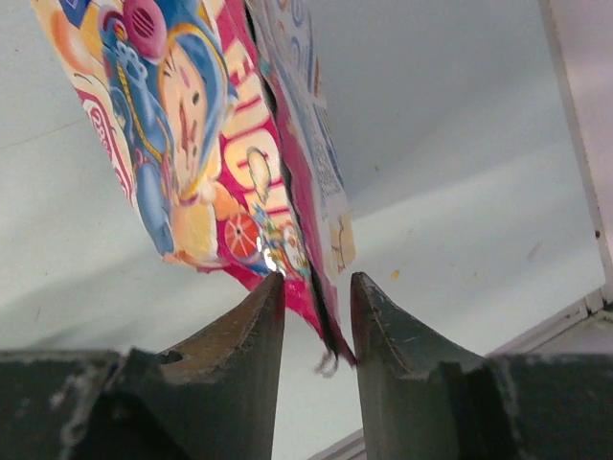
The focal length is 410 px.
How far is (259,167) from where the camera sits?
0.157 m

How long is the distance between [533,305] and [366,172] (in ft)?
0.958

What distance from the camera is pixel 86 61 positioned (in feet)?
0.853

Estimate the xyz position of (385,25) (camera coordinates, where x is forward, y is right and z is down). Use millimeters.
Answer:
(431, 84, -216)

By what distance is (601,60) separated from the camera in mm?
462

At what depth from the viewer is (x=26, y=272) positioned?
0.381 meters

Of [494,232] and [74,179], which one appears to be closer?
[74,179]

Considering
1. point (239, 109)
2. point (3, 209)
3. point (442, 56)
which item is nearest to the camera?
point (239, 109)

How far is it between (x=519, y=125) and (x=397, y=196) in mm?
181

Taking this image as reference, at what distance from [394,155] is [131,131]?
11.02 inches

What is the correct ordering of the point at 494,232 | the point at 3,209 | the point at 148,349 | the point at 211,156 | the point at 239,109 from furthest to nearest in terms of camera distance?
the point at 494,232 > the point at 148,349 > the point at 3,209 > the point at 211,156 > the point at 239,109

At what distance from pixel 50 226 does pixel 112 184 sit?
6.7cm

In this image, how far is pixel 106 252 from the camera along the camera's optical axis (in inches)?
15.55

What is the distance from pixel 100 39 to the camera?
9.29 inches

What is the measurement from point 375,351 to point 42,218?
39.0 cm

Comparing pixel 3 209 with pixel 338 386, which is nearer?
pixel 3 209

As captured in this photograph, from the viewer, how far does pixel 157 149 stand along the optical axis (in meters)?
0.243

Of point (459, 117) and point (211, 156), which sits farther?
point (459, 117)

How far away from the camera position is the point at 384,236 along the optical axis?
0.462 meters

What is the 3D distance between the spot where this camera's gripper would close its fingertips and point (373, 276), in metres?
0.326

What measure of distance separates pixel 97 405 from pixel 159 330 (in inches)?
16.33

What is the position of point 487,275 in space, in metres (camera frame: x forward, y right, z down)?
(0.503, 0.224, 0.056)

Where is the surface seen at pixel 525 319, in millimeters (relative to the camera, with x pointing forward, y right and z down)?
(527, 286, 117)

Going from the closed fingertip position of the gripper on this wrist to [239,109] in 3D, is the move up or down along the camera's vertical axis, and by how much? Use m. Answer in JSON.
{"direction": "up", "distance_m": 0.064}

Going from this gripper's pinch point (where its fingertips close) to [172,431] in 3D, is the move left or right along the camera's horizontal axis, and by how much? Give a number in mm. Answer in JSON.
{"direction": "left", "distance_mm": 19}

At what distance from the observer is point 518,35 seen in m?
0.473

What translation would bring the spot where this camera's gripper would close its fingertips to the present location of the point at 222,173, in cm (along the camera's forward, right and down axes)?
(2.6, -3.9, -4.2)
